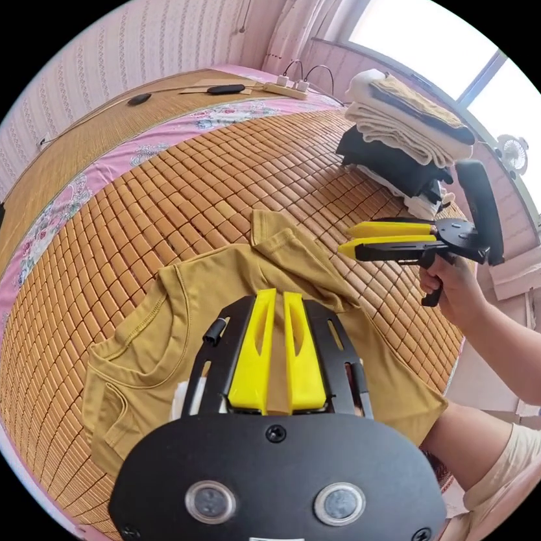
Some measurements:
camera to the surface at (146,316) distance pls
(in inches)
9.5 in
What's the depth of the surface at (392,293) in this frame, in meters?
0.322 m
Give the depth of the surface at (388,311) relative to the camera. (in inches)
12.1 in
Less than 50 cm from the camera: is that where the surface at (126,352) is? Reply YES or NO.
YES
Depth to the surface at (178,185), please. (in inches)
13.4 in
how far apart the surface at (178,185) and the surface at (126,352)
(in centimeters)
33.0 cm
